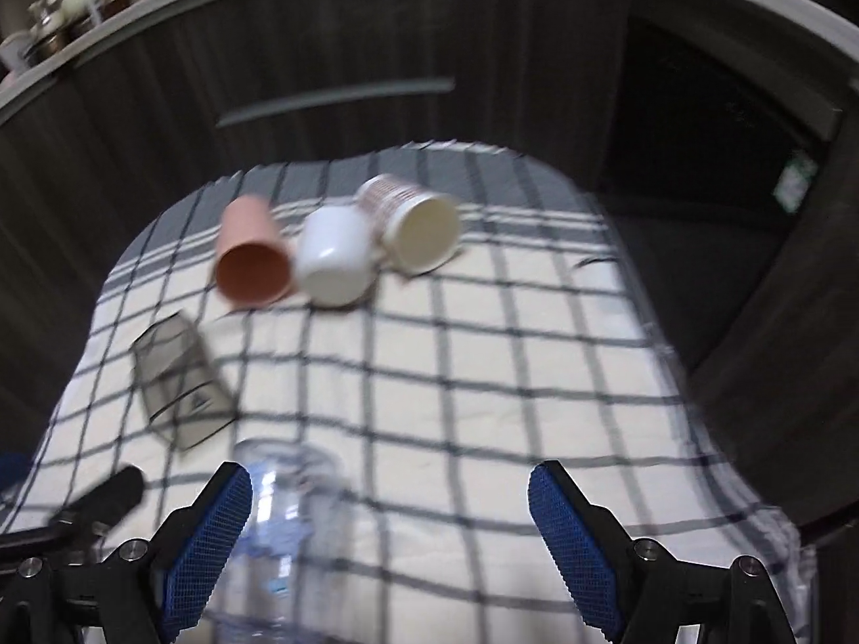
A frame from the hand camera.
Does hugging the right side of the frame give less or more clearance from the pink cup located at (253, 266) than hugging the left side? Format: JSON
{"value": "more"}
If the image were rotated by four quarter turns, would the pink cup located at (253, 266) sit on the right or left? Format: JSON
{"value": "left"}
